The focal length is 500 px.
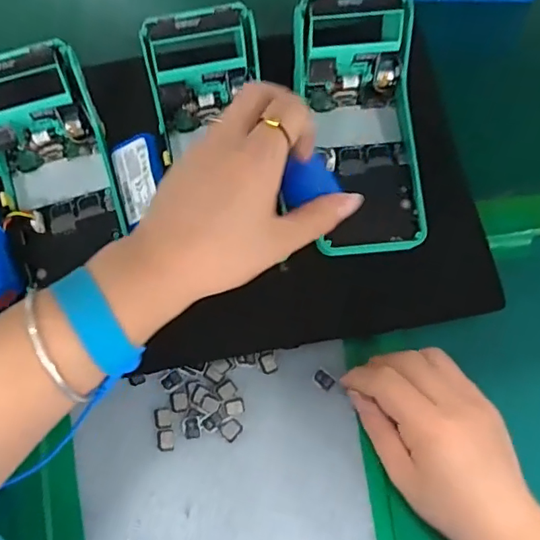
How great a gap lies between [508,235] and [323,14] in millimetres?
207

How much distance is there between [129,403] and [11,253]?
0.128 meters

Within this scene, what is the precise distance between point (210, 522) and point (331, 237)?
0.206 m

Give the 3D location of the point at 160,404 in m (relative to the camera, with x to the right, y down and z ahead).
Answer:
(-0.077, 0.095, 0.336)

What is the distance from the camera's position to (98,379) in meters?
0.258

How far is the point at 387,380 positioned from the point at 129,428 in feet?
0.573

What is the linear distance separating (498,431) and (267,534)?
0.158m

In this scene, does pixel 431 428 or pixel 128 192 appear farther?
pixel 128 192

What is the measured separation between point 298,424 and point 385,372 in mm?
74

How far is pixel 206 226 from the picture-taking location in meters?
0.265

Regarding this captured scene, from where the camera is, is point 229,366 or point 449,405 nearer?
point 449,405

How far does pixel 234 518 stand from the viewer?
315mm

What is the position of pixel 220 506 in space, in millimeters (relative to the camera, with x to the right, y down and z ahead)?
(-34, 159, 318)

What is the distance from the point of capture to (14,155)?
361mm

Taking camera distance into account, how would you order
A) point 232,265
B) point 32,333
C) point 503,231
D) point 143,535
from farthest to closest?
point 503,231 → point 143,535 → point 232,265 → point 32,333

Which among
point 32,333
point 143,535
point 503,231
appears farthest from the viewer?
point 503,231

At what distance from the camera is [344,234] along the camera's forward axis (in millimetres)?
345

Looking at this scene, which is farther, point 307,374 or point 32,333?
point 307,374

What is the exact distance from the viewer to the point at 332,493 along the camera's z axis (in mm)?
323

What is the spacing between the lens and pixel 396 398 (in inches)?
11.52

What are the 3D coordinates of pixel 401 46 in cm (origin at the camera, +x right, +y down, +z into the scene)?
(8.7, -14.8, 35.8)

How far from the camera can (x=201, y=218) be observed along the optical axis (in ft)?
0.863

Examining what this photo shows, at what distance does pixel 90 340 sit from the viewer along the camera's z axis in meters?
0.263
